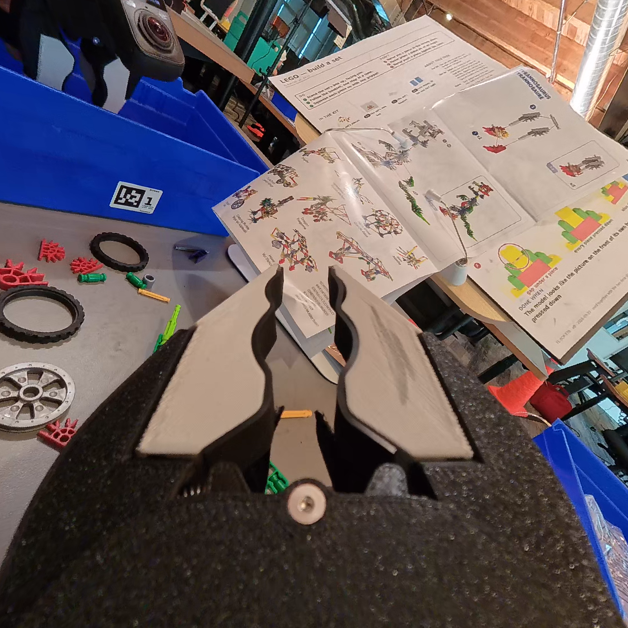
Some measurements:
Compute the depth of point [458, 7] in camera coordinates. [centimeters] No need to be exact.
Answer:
477
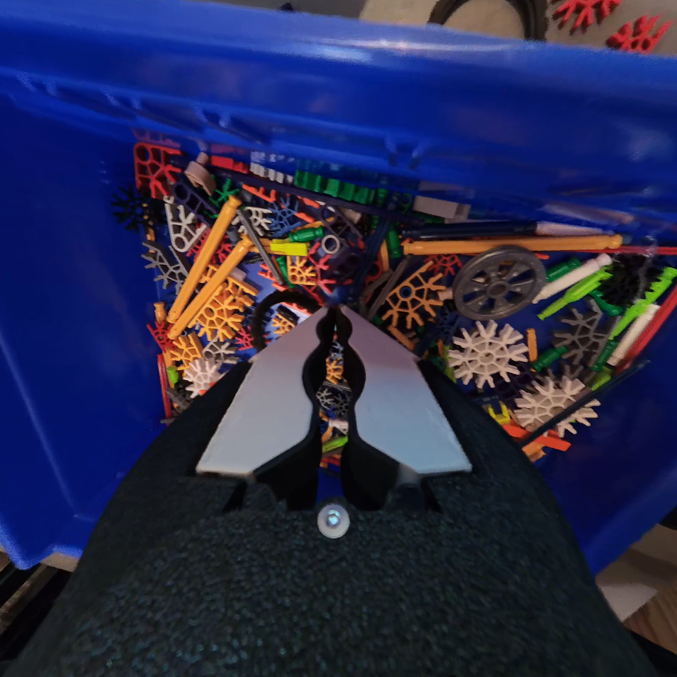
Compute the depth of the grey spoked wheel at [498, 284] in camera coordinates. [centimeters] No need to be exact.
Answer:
13
